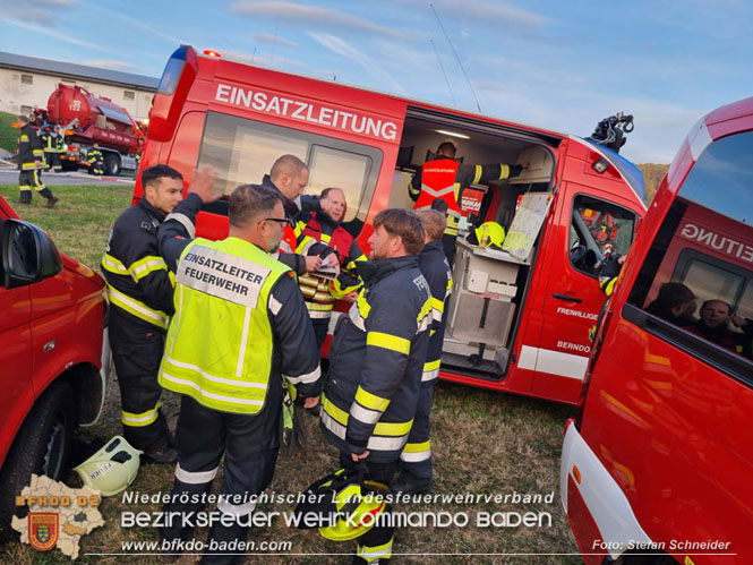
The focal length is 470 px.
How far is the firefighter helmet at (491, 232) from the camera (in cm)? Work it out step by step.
Endpoints: (475, 233), (505, 233)
Actual span ≈ 33.6 cm
Span in the image = 505 - 475 = 30 px
Depth = focal length * actual span / span in the image = 470 * 33.6 / 30 = 526.4 cm
